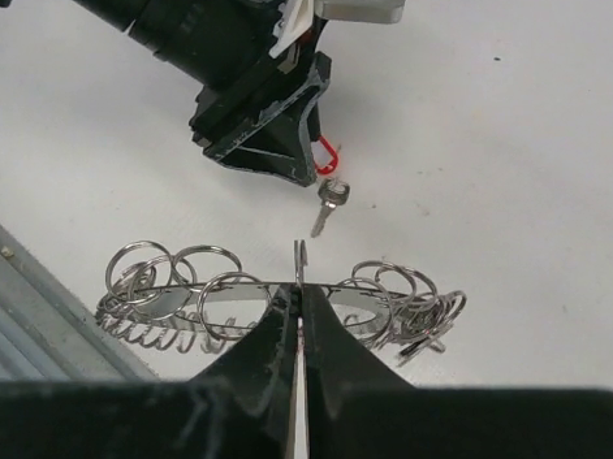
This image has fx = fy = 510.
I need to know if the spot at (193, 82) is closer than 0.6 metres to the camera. yep
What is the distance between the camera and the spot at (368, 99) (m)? I'd estimate 0.437 metres.
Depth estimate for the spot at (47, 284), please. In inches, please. Around 16.7 inches.
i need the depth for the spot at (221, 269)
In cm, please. That's 41.1 centimetres.
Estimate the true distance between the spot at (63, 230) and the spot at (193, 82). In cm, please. 17.3 centimetres
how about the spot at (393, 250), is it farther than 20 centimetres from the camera yep
